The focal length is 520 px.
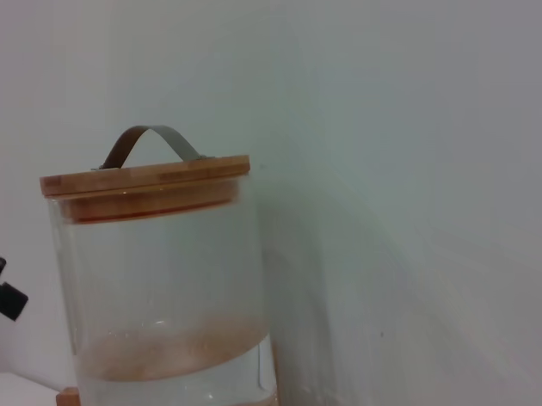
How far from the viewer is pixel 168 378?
14.11 inches

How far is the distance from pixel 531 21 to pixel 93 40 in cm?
47.3

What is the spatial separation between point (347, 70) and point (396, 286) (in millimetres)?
176

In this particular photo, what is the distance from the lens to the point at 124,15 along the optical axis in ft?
1.880

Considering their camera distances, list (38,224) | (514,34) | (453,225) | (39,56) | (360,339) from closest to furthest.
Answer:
1. (514,34)
2. (453,225)
3. (360,339)
4. (39,56)
5. (38,224)

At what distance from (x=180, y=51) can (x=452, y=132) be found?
0.948 ft

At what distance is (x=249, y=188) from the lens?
49.9cm

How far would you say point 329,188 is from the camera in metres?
0.441

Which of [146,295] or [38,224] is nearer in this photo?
[146,295]

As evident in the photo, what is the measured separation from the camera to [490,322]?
0.375 m

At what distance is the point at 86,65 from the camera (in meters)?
0.631

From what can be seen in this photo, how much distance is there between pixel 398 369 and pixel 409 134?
0.192 meters

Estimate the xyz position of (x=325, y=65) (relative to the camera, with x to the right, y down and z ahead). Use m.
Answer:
(0.044, -0.112, 0.425)

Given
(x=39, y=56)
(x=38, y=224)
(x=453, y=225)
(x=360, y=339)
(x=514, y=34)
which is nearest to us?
(x=514, y=34)

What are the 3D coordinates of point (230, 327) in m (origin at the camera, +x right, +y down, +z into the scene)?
(-0.029, 0.090, 0.378)

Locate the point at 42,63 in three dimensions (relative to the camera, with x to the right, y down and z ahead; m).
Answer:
(-0.298, -0.183, 0.691)

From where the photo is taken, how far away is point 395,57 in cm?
38.7

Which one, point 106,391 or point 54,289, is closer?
point 106,391

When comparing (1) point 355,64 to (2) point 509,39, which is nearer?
(2) point 509,39

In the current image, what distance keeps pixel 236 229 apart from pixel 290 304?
0.463 ft

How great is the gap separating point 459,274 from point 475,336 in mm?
47

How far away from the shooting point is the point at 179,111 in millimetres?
542

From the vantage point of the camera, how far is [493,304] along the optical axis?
0.372 metres
